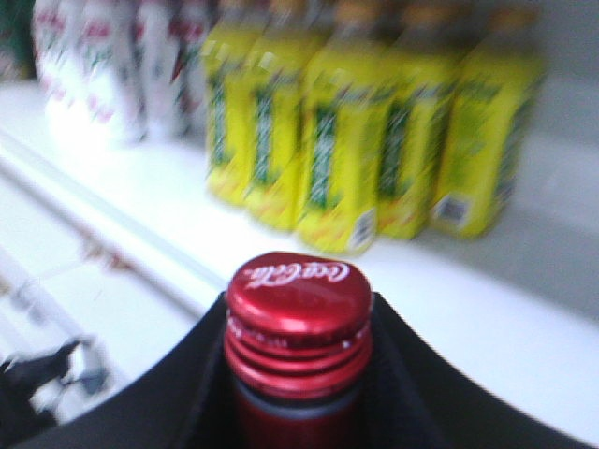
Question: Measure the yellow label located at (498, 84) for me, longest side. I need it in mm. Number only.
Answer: 166

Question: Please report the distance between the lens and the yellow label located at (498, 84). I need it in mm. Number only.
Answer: 398

